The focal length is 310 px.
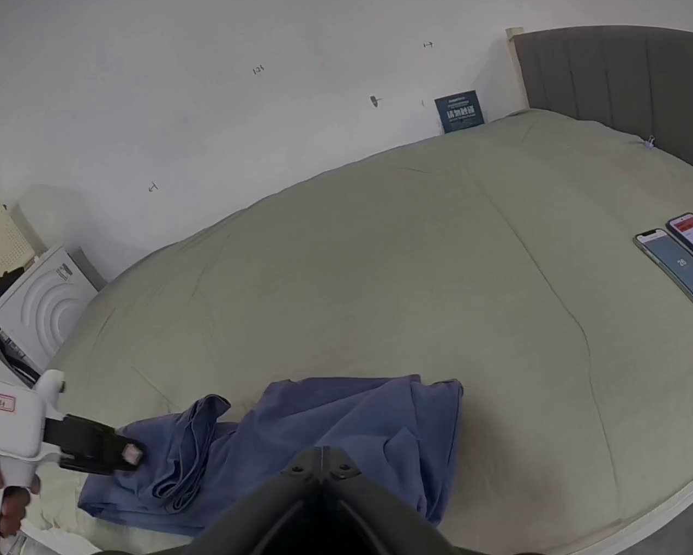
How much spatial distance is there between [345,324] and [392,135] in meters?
0.98

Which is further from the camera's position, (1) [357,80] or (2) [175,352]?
(1) [357,80]

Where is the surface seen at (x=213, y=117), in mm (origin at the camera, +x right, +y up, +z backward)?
(-496, 639, -1037)

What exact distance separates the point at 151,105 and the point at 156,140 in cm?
15.6

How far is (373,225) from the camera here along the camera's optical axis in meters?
0.57

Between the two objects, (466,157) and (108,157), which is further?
(108,157)

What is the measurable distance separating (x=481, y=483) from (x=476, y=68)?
1306 mm

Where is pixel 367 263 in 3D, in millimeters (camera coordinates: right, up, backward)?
(32, 21, -471)

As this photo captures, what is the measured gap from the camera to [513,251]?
0.38 metres

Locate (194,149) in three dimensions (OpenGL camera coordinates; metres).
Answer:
(-0.599, 0.536, -1.096)

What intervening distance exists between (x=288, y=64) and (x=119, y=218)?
3.375 feet

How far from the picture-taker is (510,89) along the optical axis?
1001mm

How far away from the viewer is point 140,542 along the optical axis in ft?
0.65

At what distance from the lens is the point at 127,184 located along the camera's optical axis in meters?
1.13

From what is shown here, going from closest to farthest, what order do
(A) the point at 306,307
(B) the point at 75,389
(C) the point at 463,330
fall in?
(C) the point at 463,330 → (A) the point at 306,307 → (B) the point at 75,389

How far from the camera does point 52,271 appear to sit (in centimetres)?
101.0

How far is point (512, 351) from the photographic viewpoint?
268mm

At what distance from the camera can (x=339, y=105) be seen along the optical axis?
105.5 centimetres

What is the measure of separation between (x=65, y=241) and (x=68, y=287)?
0.36 m

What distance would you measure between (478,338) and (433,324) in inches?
2.10

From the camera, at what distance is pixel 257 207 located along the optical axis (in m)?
1.04

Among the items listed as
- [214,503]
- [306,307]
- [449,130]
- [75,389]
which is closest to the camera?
[214,503]
